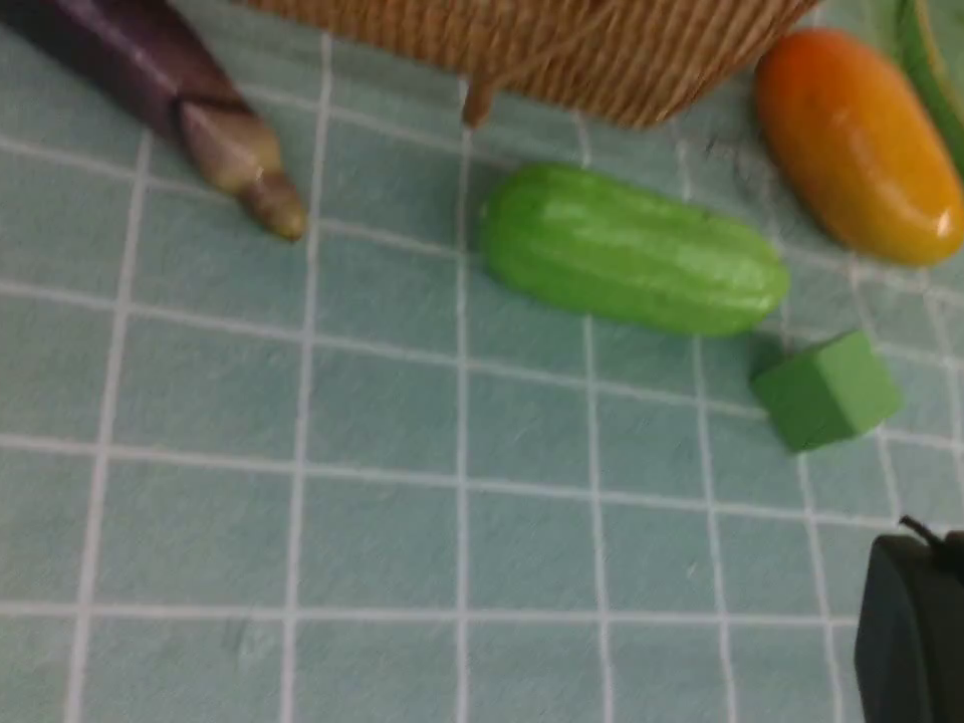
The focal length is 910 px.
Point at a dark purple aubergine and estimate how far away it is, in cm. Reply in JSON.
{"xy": [121, 41], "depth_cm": 23.8}
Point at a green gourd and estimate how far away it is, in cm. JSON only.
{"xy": [621, 254], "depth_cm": 29.7}
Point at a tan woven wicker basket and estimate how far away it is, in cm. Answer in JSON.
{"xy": [509, 43], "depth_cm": 31.5}
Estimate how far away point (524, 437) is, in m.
0.310
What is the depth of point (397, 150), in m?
0.326
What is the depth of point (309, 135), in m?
0.306
